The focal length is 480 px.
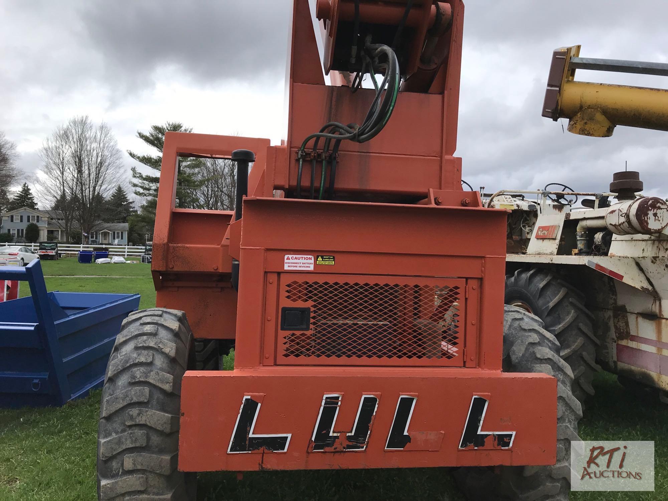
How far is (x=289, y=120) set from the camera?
2664 mm

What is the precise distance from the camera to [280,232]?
234 cm

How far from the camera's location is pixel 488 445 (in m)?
2.23

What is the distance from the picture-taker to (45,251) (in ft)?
119

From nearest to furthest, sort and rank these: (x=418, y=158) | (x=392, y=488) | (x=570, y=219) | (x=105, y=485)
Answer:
1. (x=105, y=485)
2. (x=418, y=158)
3. (x=392, y=488)
4. (x=570, y=219)

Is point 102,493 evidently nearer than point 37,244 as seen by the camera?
Yes

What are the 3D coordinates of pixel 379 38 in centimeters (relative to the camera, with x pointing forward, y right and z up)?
(262, 25, 115)

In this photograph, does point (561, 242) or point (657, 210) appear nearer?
point (657, 210)

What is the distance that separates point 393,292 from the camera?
8.11ft

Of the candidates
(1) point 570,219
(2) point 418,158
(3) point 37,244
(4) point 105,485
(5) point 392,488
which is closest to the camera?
(4) point 105,485

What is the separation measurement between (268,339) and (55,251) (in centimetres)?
4126

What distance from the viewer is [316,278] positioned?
2414 mm

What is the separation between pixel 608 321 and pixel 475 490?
248 centimetres

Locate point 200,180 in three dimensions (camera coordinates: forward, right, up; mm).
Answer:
(34875, -9655, 5074)

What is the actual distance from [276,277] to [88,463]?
92.7 inches

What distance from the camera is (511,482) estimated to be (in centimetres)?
256

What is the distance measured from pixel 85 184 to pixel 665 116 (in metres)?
52.9

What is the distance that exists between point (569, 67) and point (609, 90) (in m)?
0.33

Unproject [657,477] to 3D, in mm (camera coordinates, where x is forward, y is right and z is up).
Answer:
(3482, 2334, -1636)

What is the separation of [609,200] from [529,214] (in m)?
1.05

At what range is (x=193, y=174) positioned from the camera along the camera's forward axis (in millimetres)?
36375

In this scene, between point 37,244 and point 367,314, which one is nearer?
point 367,314

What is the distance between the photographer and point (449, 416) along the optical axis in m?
2.21
